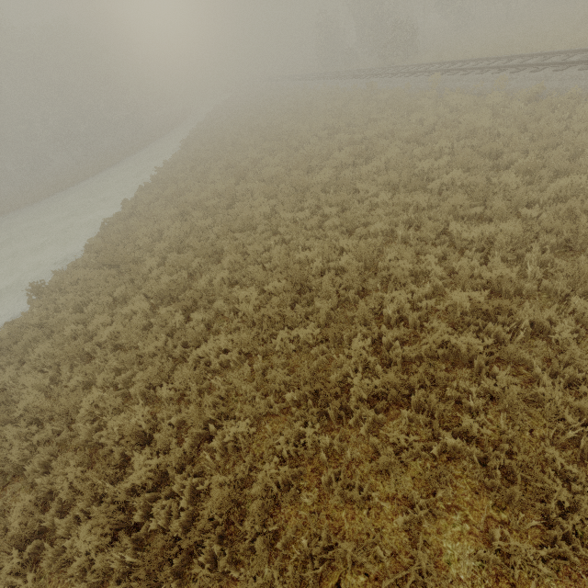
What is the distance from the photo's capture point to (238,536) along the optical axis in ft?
13.6

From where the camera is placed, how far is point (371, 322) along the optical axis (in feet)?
19.6

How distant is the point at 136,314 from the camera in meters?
9.21

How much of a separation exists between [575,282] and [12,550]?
10.4m

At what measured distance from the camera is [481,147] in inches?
374

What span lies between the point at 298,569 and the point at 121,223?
16.9 meters

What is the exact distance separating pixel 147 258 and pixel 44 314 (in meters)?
3.79

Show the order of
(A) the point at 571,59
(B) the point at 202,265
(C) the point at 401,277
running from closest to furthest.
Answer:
(C) the point at 401,277 → (B) the point at 202,265 → (A) the point at 571,59

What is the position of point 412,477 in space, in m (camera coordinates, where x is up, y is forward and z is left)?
(-2.56, 4.11, -1.65)

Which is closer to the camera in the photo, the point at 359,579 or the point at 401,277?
the point at 359,579

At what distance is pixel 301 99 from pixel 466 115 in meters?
18.3

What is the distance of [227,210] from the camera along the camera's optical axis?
12.8m

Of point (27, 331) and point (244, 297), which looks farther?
point (27, 331)

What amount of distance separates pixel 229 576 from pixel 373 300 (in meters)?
4.97

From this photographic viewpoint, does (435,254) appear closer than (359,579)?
No

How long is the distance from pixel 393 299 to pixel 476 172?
5.76 meters

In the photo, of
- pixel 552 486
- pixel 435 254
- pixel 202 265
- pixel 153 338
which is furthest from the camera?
pixel 202 265

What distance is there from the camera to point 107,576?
430 cm

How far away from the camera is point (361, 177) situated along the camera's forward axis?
35.6 feet

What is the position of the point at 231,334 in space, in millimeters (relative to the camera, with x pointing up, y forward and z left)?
(-935, 6723, 1439)

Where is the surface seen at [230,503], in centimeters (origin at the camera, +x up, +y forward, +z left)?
(-307, 430, 93)

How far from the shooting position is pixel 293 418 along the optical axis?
16.6 ft
